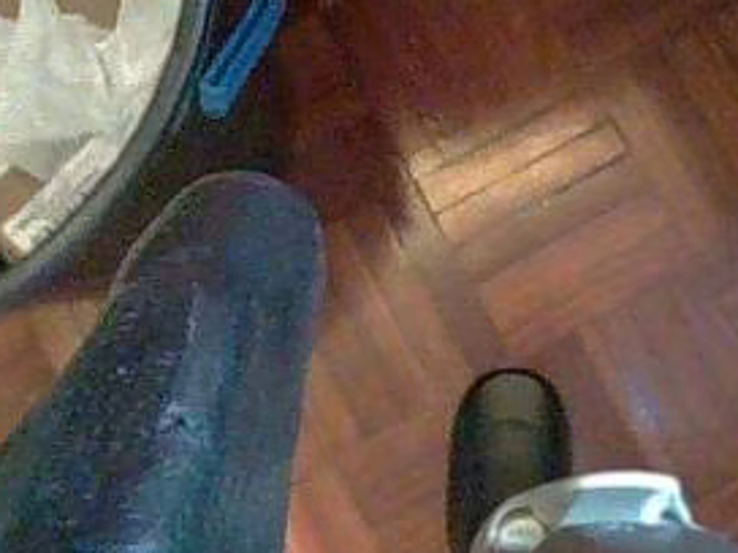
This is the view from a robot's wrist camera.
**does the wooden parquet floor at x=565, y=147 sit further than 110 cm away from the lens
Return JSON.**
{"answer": false}

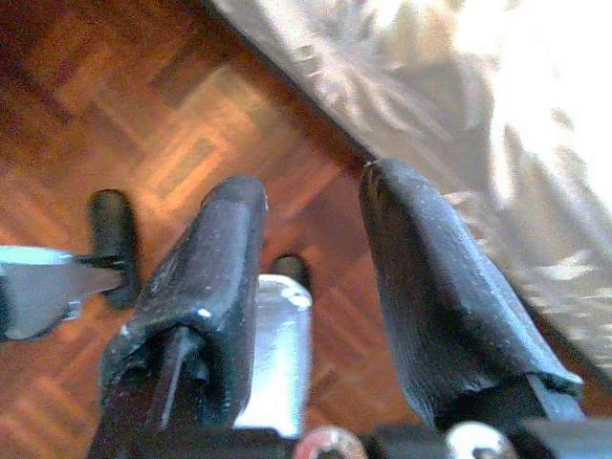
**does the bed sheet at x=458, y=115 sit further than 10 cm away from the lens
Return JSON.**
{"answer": true}

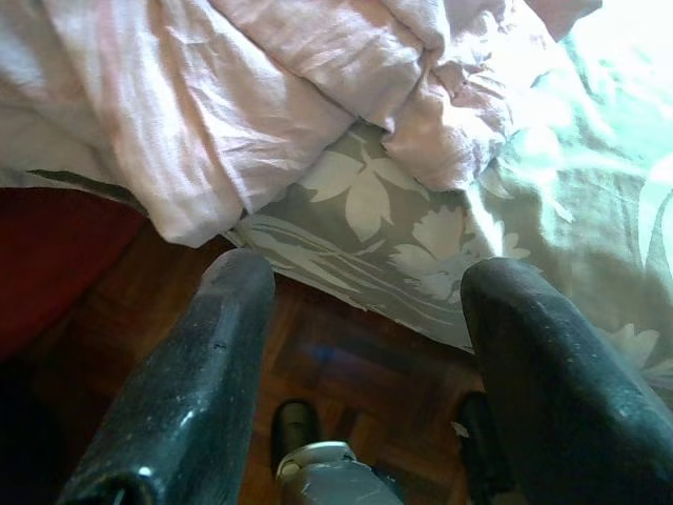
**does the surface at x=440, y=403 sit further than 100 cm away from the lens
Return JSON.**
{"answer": false}

